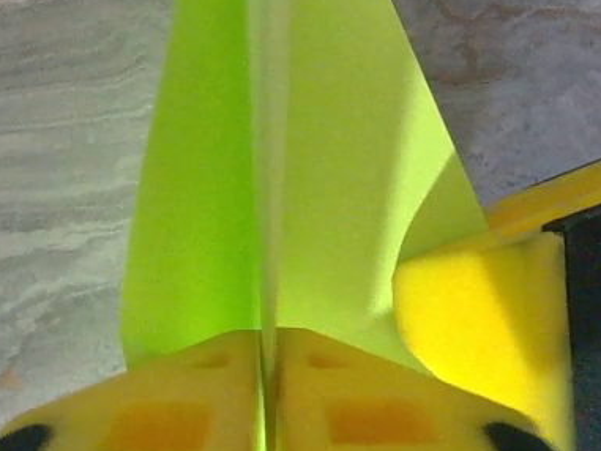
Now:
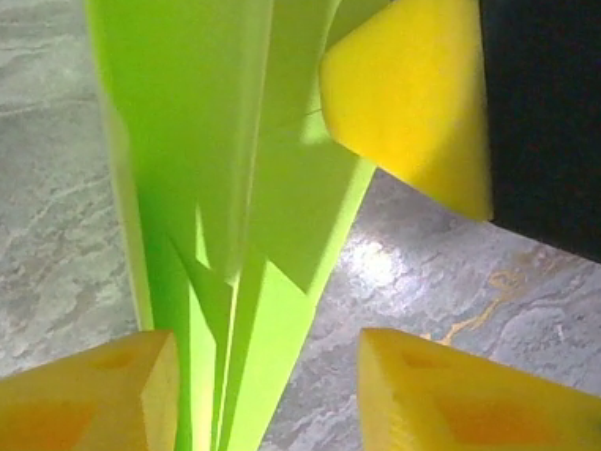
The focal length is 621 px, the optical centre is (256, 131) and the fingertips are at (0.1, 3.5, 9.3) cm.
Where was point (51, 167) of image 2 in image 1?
[115, 345]
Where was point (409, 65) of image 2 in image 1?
[494, 313]
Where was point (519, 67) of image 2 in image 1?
out of view
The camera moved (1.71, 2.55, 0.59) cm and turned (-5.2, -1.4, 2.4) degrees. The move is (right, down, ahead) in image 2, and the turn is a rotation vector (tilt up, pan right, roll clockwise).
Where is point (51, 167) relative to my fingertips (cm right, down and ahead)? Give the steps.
Match in image 1: (115, 345)
Lens distortion: small
Without the rotation = (115, 345) rotated by (5.2, 1.4, -2.4) degrees = (142, 288)
Parallax in y = 288 − 167 = 121 px
Pixels from centre = 288 − 131 = 157 px
Depth = (focal length × move down − pixels from centre × move ahead) / parallax = (621 × 2.55 − 157 × 0.59) / 121 = (1583.55 − 92.63) / 121 = 1490.92 / 121 = 12.3 cm
Right of the camera = (x − centre x) × depth / focal length = (51 − 256) × 12.3 / 621 = -4.1 cm
Down from the camera = (y − centre y) × depth / focal length = (167 − 131) × 12.3 / 621 = 0.7 cm
Offset = (right, down, depth) − fingertips = (-4.1, 0.7, 12.3) − (0.1, 3.5, 9.3) = (-4.2, -2.8, 3.0) cm
Is that point where the fingertips would close? no
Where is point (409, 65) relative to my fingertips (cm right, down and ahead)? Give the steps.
Match in image 1: (494, 313)
Lens distortion: small
Without the rotation = (494, 313) rotated by (5.2, 1.4, -2.4) degrees = (512, 244)
Parallax in y = 244 − 65 = 179 px
Pixels from centre = 244 − 131 = 113 px
Depth = (focal length × move down − pixels from centre × move ahead) / parallax = (621 × 2.55 − 113 × 0.59) / 179 = (1583.55 − 66.67) / 179 = 1516.88 / 179 = 8.5 cm
Right of the camera = (x − centre x) × depth / focal length = (409 − 256) × 8.5 / 621 = 2.1 cm
Down from the camera = (y − centre y) × depth / focal length = (65 − 131) × 8.5 / 621 = -0.9 cm
Offset = (right, down, depth) − fingertips = (2.1, -0.9, 8.5) − (0.1, 3.5, 9.3) = (2.0, -4.4, -0.8) cm
Is that point where the fingertips would close? no
